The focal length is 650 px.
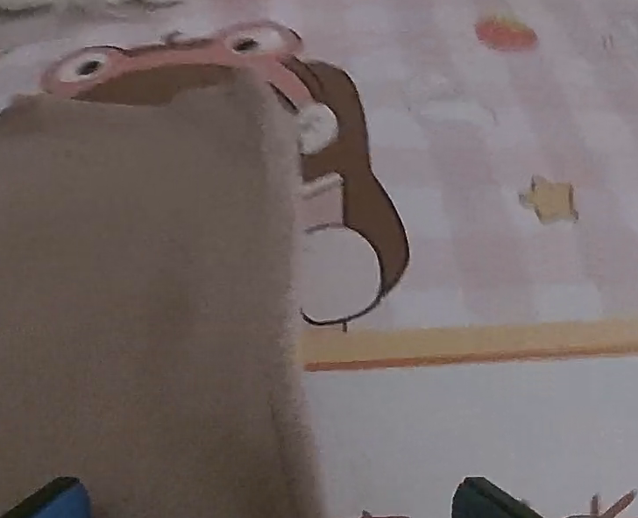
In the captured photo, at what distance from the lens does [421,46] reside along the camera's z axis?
33.6 centimetres

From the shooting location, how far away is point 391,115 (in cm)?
29.5

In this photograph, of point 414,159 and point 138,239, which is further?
point 414,159

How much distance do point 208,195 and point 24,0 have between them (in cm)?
26.4

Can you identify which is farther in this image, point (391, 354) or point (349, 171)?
point (349, 171)

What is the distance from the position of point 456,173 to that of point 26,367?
0.597ft

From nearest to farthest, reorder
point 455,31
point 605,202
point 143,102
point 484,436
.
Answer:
point 484,436, point 605,202, point 143,102, point 455,31

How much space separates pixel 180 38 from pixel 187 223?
0.619 ft

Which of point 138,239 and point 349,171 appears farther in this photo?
point 349,171

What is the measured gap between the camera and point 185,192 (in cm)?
21.4

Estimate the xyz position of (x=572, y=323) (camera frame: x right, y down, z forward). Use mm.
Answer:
(89, 21, 216)

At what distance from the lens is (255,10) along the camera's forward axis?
0.368 meters

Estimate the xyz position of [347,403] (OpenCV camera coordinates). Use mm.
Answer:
(9, 44, 198)

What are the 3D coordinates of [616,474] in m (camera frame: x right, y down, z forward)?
(0.093, 0.063, 0.179)

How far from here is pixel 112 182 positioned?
21.9 centimetres

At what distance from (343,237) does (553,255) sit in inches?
3.14

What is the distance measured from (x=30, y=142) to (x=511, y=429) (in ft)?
0.755

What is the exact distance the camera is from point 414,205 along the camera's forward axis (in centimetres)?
25.5

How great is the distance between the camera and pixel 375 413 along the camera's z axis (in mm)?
195

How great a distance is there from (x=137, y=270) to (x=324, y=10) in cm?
23.4

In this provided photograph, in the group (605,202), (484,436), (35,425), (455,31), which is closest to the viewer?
(35,425)

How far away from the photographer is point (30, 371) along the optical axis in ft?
0.574

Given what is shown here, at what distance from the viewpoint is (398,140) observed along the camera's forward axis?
282 mm
